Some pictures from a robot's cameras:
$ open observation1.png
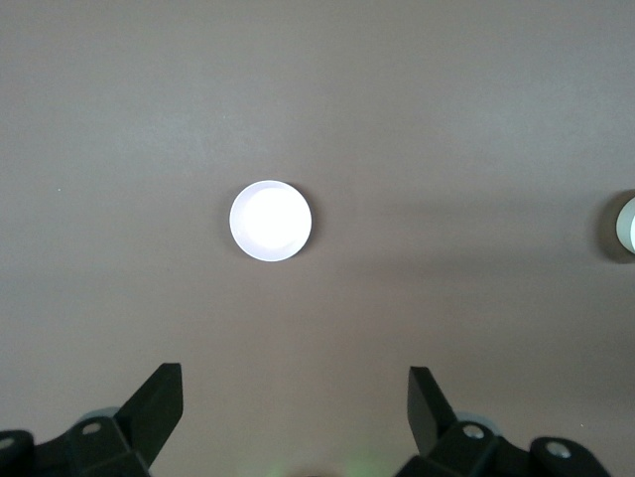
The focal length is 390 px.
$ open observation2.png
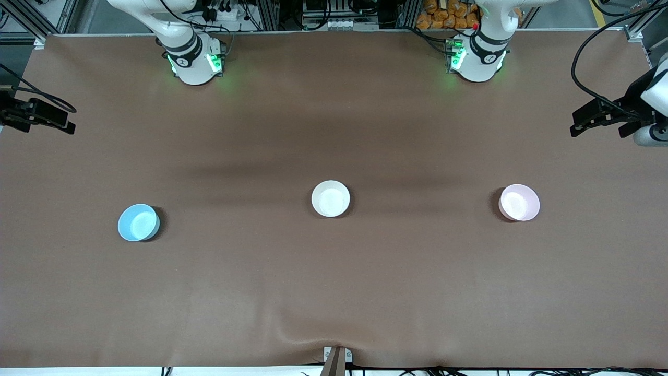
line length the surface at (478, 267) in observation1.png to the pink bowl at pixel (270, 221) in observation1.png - 34.1cm
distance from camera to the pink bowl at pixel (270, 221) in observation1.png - 60.0cm
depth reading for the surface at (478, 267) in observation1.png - 61.6cm
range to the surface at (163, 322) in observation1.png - 63.4cm
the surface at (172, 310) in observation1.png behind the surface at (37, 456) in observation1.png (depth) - 53.0cm
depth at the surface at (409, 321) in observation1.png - 63.2cm
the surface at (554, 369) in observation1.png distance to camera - 64.7cm
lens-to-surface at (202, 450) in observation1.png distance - 67.8cm
